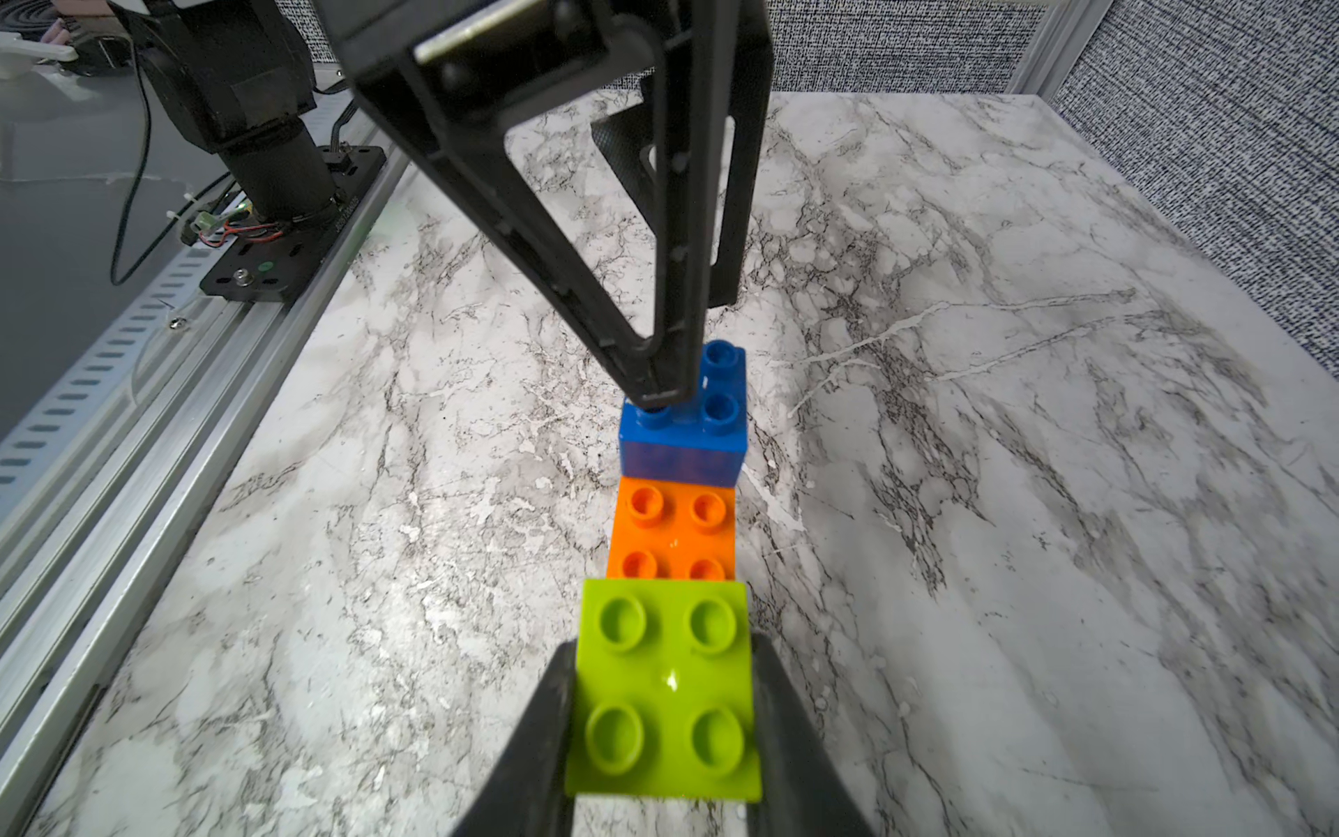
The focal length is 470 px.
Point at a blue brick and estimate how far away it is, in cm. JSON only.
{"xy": [685, 443], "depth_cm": 11.0}
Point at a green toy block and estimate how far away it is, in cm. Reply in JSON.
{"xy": [662, 710], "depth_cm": 8.0}
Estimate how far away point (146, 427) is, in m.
0.283
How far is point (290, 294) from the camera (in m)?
0.348
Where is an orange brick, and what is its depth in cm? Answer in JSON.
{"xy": [671, 538], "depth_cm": 11.2}
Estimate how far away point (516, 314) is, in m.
0.347
